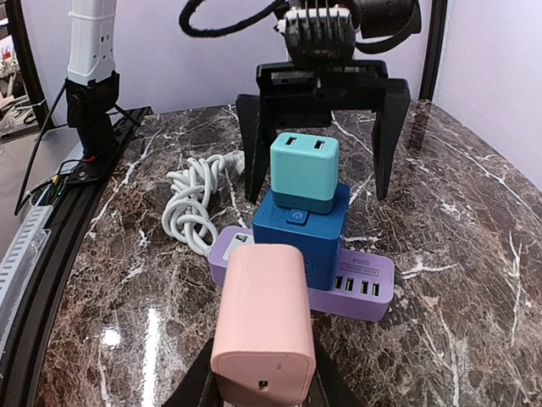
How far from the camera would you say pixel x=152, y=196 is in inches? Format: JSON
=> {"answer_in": 14.3}
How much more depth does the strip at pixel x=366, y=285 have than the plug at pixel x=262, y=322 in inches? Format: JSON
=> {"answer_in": 5.7}
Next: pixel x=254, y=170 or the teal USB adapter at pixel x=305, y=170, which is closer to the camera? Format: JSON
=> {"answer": "teal USB adapter at pixel x=305, y=170"}
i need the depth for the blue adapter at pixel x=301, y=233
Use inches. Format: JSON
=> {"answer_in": 7.0}
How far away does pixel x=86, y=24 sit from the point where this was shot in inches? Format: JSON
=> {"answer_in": 11.2}
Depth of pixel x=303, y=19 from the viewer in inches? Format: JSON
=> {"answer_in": 4.8}
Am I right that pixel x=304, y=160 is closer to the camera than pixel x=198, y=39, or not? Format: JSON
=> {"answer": true}
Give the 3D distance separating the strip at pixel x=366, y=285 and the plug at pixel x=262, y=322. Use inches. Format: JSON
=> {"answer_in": 6.6}
